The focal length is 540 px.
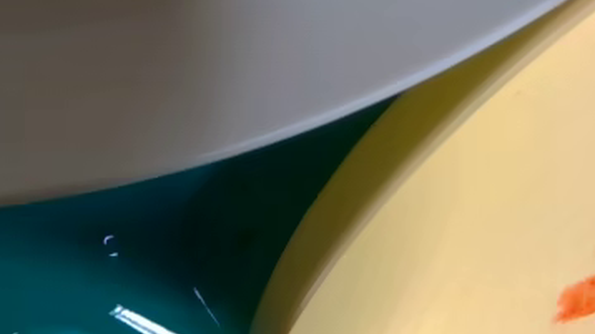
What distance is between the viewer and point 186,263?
99 mm

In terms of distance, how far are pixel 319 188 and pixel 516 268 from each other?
0.175 feet

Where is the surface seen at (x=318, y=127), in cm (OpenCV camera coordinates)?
(0.3, -0.7, 9.1)

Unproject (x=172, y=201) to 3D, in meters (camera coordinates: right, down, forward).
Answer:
(-0.022, 0.006, 0.091)

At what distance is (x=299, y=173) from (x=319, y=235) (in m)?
0.012

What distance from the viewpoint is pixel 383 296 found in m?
0.112

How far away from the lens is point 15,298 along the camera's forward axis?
0.091 m

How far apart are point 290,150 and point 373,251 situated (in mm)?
28

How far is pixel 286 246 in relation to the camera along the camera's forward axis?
101 mm

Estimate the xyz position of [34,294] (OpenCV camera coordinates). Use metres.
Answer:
(-0.048, 0.023, 0.092)

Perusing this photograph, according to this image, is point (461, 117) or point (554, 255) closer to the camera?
point (461, 117)

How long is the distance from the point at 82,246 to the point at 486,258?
0.082 m

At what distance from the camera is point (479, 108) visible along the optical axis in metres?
0.097

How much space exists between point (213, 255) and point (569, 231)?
7.8 cm

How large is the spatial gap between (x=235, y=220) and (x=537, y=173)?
6.0cm

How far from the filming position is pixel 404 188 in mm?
100

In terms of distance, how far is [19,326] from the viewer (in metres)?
0.094

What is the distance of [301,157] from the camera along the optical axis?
0.094 metres

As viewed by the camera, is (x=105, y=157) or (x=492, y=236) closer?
(x=105, y=157)

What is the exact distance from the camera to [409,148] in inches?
3.79

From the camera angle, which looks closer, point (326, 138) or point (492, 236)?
point (326, 138)
